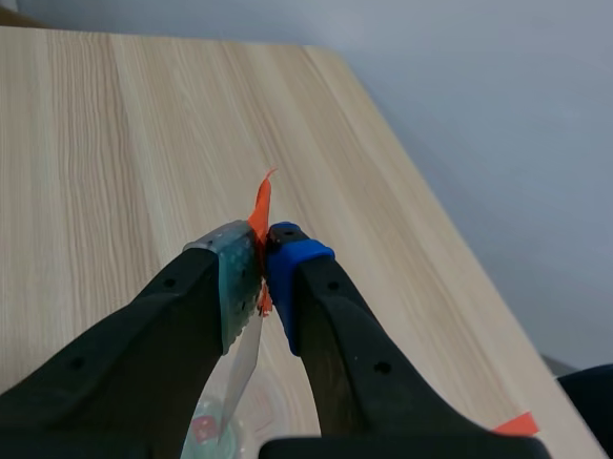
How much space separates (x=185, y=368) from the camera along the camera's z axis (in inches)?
3.45

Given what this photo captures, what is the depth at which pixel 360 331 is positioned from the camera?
74 millimetres

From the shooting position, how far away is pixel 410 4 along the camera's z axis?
0.67m

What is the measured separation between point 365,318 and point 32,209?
43.1 centimetres

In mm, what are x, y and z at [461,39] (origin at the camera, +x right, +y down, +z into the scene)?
(260, -321, 688)

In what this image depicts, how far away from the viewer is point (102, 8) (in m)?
0.79

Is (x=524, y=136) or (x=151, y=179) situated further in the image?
(x=524, y=136)

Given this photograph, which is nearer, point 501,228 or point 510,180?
point 510,180

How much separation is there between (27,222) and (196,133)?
0.22 m

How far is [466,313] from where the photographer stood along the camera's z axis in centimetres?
49.4

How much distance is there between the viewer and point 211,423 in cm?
33.9

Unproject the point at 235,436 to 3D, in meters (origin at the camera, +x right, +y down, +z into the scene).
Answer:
(-0.059, 0.172, 0.340)

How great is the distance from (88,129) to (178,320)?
478 mm

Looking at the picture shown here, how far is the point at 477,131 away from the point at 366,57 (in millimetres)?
264

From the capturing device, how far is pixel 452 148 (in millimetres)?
846

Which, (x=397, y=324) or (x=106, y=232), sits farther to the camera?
(x=397, y=324)

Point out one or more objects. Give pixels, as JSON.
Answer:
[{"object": "thin grey metal strip", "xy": [239, 373]}]

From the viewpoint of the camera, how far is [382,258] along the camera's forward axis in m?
0.50
